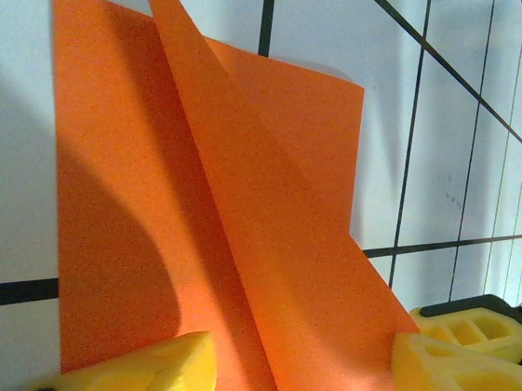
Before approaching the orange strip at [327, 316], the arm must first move 1 centimetre to the right and 1 centimetre up.
